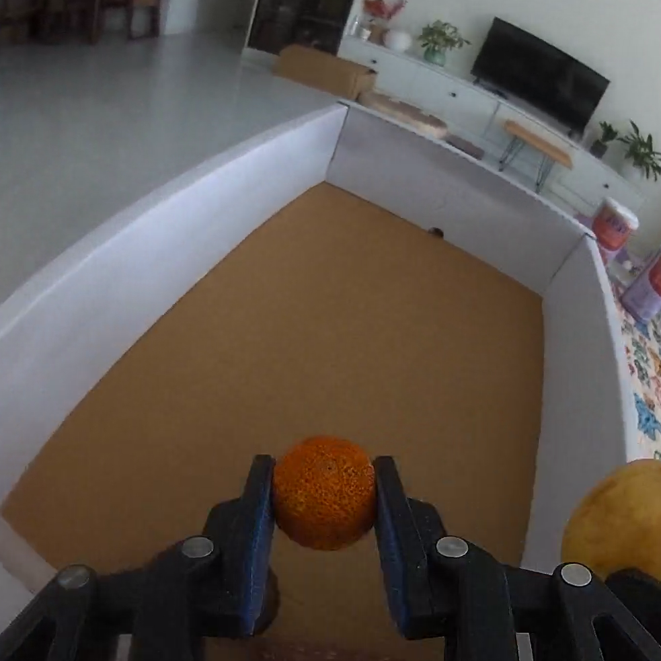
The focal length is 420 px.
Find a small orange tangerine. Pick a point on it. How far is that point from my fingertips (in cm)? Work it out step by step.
Where the fingertips would meet: pixel (319, 470), depth ~ 13.1 cm
Small orange tangerine: pixel (323, 501), depth ~ 10.1 cm
Forward = object depth - fingertip depth = 10.1 - 13.1 = -3.0 cm
Right of the fingertips ~ 0.1 cm
Down from the fingertips ~ 0.0 cm
Total distance = sqrt(forward**2 + right**2 + down**2) = sqrt((-3.0)**2 + 0.1**2 + 0.0**2) = 3.0 cm
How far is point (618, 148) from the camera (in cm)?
198.6
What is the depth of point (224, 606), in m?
0.07
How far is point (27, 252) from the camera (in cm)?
98.3
